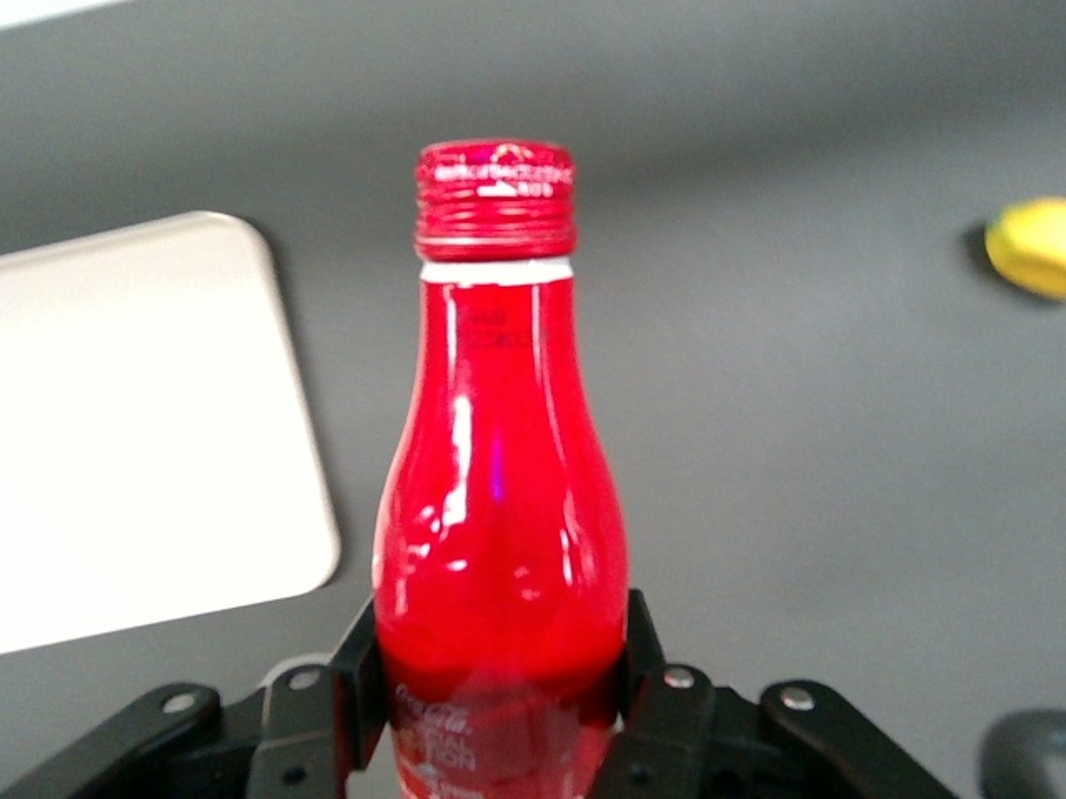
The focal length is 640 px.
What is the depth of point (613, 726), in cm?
13.4
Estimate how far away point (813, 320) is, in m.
0.431
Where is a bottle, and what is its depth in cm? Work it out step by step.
Pixel: (502, 566)
Edge pixels: (390, 469), (607, 469)
Size in the image = 607 - 390 = 217 px
True size ≈ 4.2 cm
Distance from the camera = focal length · true size / size in the image = 640 · 4.2 / 217 = 12.4 cm
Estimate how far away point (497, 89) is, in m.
0.420
